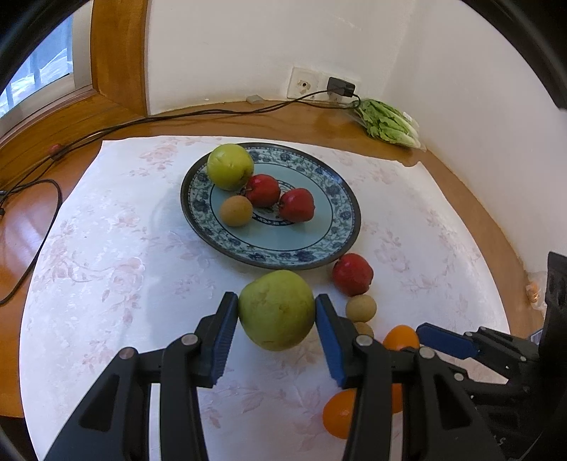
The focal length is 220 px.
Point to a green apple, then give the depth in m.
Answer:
[229,171], 0.183 m

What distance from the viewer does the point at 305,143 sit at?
331 mm

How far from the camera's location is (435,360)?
57mm

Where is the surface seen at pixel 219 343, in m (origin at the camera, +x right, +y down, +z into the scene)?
(-0.023, 0.040, 0.079)

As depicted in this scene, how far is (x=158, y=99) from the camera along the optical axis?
0.307 meters

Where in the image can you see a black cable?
[50, 232]

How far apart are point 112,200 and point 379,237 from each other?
0.290 metres

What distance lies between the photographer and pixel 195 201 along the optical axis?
18.4 cm

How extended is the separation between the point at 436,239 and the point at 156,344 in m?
0.335

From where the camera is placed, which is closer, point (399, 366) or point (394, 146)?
point (399, 366)

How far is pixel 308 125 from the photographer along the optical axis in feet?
1.260

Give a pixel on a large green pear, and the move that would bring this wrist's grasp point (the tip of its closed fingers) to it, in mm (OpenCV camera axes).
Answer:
(277,309), offset (1, -2, -28)

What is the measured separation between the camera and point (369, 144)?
0.398m

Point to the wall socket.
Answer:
(303, 83)

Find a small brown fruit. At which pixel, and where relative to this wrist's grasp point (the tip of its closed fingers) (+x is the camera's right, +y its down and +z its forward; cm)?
[235,210], offset (-3.2, -6.0, 4.0)

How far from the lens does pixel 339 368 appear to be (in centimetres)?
6.9

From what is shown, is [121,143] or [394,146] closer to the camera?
[121,143]

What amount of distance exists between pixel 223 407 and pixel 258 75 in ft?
1.793

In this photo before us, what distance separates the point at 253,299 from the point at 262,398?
0.235 ft

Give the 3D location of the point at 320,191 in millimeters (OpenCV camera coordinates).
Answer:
(50, -57, 236)

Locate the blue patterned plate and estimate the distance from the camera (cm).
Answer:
(340, 227), 20.5 cm

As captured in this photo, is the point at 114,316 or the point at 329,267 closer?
the point at 114,316

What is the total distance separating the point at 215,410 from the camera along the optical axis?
103 mm
